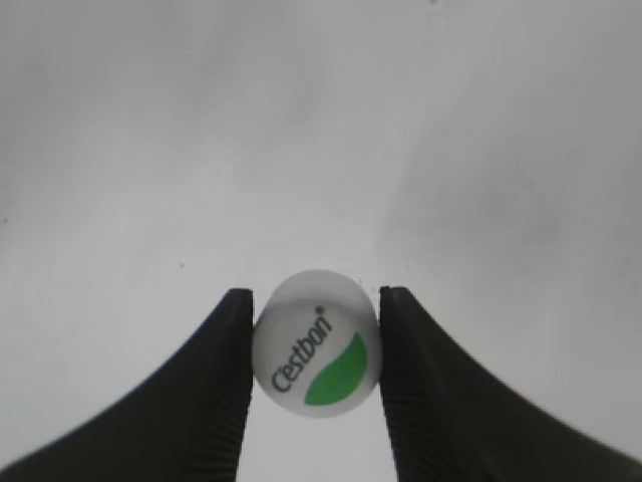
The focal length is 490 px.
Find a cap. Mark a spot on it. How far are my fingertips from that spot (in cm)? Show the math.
Where the fingertips would meet: at (318, 326), depth ~ 12.1 cm
Cap: at (316, 342), depth ~ 10.6 cm
Ahead = object depth - fingertip depth = 10.6 - 12.1 = -1.5 cm
Right of the fingertips ~ 0.0 cm
Down from the fingertips ~ 0.0 cm
Straight-line distance = sqrt(ahead**2 + right**2 + down**2) = sqrt((-1.5)**2 + 0.0**2 + 0.0**2) = 1.5 cm
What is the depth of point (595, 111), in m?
0.163
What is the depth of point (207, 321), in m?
0.099
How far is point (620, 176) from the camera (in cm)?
16.9
